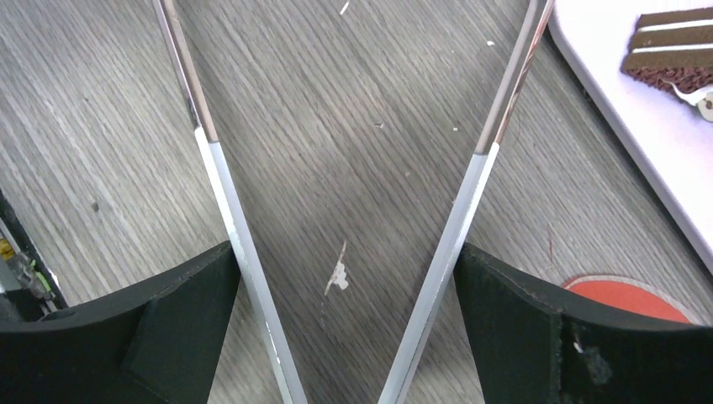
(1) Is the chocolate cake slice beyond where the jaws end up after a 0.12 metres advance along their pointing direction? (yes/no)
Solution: No.
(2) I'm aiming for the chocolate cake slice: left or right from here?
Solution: Right.
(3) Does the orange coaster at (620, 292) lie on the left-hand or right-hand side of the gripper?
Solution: Right.
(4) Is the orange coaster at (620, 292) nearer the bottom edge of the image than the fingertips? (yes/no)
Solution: Yes.
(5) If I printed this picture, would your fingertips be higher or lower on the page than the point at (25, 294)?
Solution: Higher.
